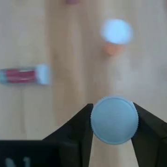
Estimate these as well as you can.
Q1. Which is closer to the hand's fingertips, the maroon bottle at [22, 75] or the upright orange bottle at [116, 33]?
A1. The upright orange bottle

